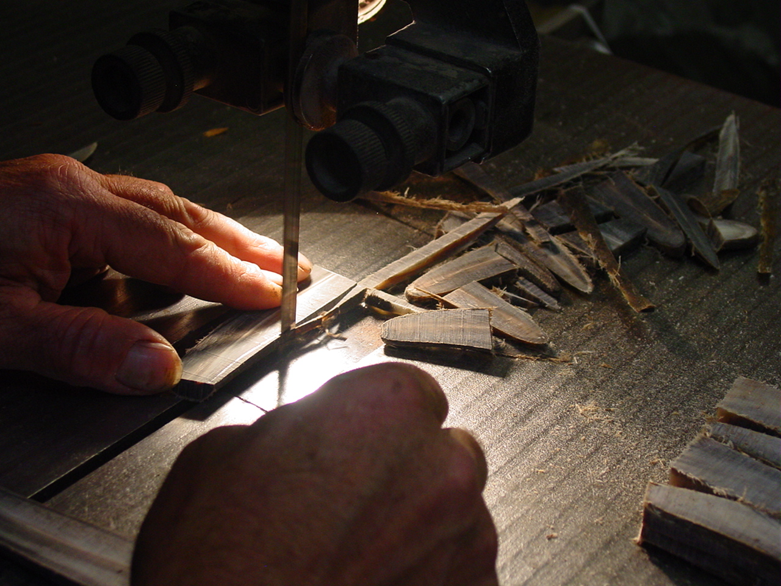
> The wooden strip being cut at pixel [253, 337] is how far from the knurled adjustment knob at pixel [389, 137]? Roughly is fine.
About 5 inches
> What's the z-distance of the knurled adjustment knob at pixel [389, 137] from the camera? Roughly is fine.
About 12 inches
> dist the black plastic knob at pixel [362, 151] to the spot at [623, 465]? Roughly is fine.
About 6 inches
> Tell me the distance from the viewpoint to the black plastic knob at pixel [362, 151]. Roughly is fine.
About 12 inches
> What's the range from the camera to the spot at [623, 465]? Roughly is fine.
About 15 inches
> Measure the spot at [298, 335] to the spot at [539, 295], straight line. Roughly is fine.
About 4 inches
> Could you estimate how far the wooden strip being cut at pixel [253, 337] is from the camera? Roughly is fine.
About 16 inches
